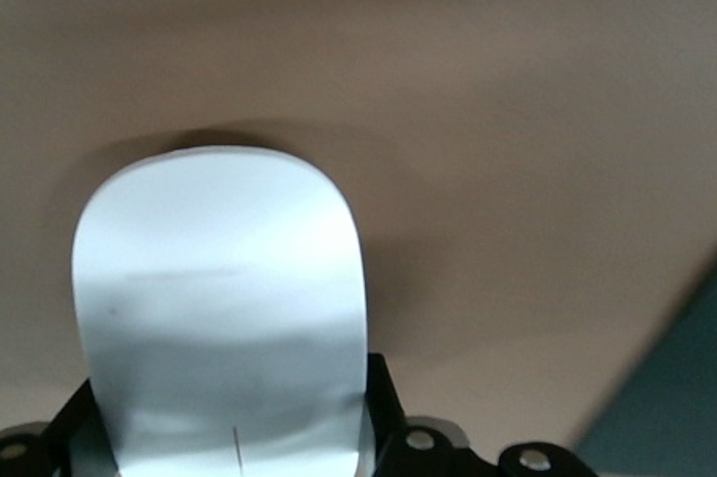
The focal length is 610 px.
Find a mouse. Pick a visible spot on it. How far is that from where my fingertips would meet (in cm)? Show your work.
Where the fingertips would meet: at (242, 382), depth ≈ 16.4 cm
Mouse: at (218, 269), depth ≈ 12.1 cm
Forward = object depth - fingertip depth = 12.1 - 16.4 = -4.3 cm
Right of the fingertips ≈ -0.2 cm
Down from the fingertips ≈ -3.9 cm
Distance = sqrt(forward^2 + right^2 + down^2) = sqrt((-4.3)^2 + (-0.2)^2 + (-3.9)^2) = 5.8 cm
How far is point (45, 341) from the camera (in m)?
0.156
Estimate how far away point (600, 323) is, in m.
0.165
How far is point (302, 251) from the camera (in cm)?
12.1
